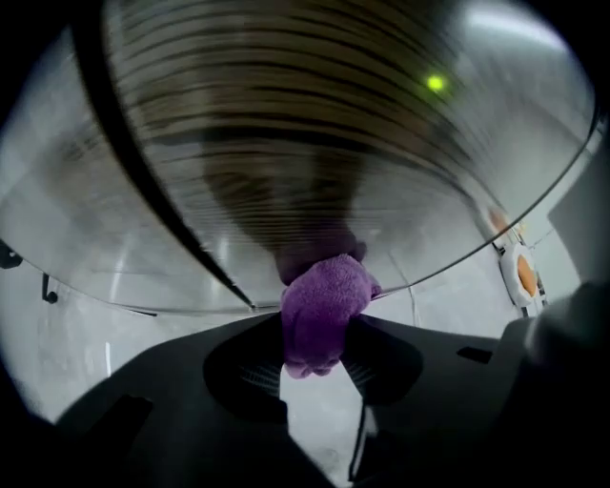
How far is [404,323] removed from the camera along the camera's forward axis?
48.1cm

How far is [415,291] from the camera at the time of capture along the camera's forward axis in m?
0.568

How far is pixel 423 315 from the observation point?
514 millimetres

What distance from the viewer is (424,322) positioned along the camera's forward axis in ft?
1.623

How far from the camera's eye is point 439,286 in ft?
2.020

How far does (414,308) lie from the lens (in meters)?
0.523
